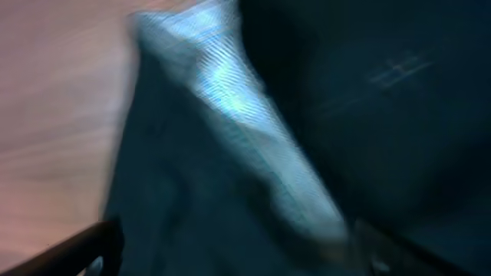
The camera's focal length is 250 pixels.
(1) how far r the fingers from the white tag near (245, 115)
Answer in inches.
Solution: 4.0 inches
